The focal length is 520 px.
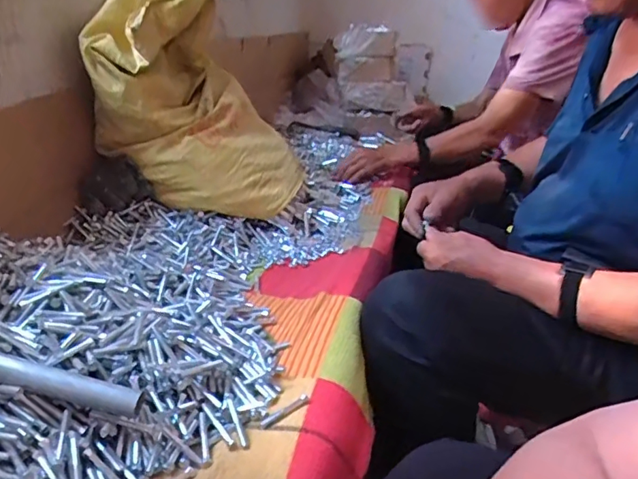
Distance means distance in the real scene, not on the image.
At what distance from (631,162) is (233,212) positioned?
0.588 m

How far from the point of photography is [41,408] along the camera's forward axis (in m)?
0.450

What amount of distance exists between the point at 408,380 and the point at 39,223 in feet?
2.103

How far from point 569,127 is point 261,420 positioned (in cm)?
64.3

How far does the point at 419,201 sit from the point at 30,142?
64.3 centimetres

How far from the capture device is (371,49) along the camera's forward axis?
80.64 inches

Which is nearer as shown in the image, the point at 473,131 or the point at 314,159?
the point at 473,131

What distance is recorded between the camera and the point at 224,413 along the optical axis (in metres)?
0.508

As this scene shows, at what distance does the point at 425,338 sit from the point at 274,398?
21.0 cm

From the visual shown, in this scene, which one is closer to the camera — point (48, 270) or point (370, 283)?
point (48, 270)

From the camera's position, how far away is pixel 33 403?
0.449 m

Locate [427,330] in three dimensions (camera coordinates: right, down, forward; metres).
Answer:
(0.133, 0.112, 0.645)

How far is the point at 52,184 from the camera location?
857mm

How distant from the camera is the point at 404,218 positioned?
933 mm

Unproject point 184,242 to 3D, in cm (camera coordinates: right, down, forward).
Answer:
(-20.5, 0.6, 79.3)

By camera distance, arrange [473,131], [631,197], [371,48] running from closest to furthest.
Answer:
[631,197], [473,131], [371,48]

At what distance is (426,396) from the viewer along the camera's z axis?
2.188ft

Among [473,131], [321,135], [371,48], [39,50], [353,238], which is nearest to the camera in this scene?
[39,50]

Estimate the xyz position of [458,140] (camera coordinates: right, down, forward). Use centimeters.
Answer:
(35.1, -24.9, 136.9)

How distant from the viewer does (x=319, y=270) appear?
2.873 ft

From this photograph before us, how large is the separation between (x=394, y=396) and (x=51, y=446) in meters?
0.411

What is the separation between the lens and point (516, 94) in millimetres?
1420
